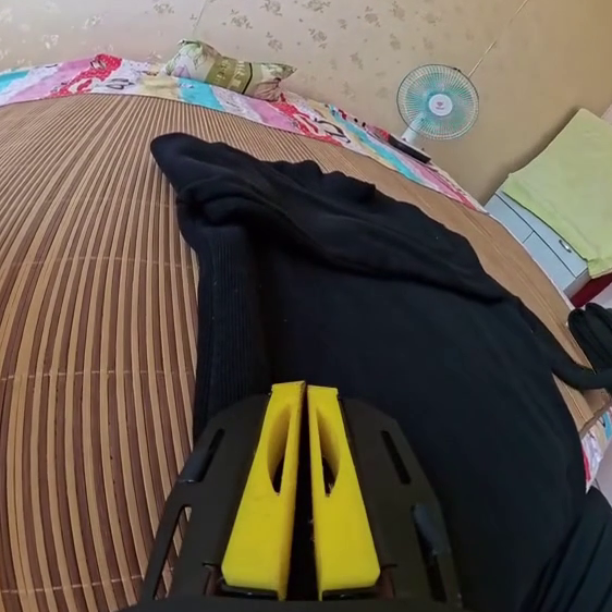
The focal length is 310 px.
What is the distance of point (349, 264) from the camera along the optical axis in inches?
14.92

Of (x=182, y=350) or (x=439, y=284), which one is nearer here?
(x=182, y=350)

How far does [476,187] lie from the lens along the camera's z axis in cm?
245.7

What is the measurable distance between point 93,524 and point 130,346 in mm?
128

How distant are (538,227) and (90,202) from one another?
2.837 meters

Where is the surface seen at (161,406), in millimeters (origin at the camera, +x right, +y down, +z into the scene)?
(-98, 63, 185)

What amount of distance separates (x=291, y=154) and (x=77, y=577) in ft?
2.785

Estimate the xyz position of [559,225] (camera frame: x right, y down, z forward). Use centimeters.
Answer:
(194.8, -77.7, 195.8)

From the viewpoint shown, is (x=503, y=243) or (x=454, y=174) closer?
(x=503, y=243)

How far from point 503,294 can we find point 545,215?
2.323 metres

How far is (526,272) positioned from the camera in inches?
39.05

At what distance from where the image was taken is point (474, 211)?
1.291m

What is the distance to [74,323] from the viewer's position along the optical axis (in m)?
0.202

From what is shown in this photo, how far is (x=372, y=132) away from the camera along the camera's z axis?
5.581 ft

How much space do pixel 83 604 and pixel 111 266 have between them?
0.267 meters

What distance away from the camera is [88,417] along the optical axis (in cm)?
15.7

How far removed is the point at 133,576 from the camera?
0.101 m

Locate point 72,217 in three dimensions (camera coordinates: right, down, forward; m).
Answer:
(-0.256, -0.117, 0.290)

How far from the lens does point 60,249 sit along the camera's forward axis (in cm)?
25.1

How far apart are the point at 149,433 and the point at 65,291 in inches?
6.03

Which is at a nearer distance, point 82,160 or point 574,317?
point 82,160

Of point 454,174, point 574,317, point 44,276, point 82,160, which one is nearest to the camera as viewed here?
point 44,276

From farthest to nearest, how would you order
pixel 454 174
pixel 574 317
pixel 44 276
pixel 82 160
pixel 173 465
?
pixel 454 174 → pixel 574 317 → pixel 82 160 → pixel 44 276 → pixel 173 465
